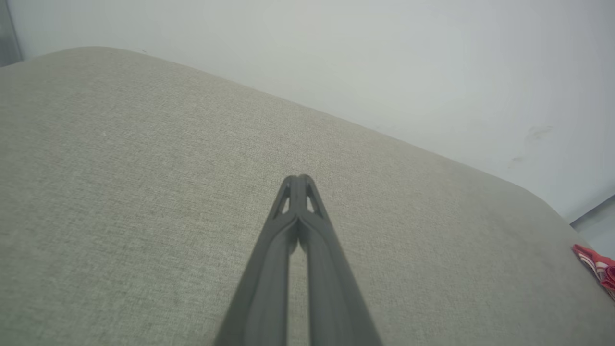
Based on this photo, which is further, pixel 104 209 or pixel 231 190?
pixel 231 190

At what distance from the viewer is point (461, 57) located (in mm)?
555

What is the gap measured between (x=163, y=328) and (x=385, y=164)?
328mm

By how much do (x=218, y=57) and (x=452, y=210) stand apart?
0.584 metres

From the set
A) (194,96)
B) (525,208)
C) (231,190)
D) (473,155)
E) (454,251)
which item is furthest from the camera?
(473,155)

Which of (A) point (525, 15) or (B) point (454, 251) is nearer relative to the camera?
(B) point (454, 251)

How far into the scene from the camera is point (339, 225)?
0.240 metres

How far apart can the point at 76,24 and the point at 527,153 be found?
4.242 feet

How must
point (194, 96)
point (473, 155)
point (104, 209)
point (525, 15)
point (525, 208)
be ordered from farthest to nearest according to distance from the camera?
point (473, 155), point (525, 15), point (525, 208), point (194, 96), point (104, 209)

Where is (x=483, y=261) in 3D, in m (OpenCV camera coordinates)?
(0.211, 0.115, 0.274)

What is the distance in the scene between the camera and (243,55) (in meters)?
0.564

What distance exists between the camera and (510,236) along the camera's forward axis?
335 millimetres

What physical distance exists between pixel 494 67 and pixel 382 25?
0.306 m

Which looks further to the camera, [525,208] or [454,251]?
[525,208]

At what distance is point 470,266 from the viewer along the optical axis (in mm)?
260

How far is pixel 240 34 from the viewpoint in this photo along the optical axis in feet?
1.758

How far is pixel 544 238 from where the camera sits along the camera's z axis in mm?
376

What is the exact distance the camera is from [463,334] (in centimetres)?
20.4

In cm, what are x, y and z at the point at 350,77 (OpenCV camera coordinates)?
(10.9, -22.2, 58.8)

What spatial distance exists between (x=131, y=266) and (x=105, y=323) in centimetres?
3.4

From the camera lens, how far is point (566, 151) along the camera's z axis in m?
0.704

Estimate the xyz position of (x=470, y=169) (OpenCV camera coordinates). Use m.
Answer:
(0.346, 0.009, 0.490)

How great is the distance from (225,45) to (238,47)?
31 millimetres
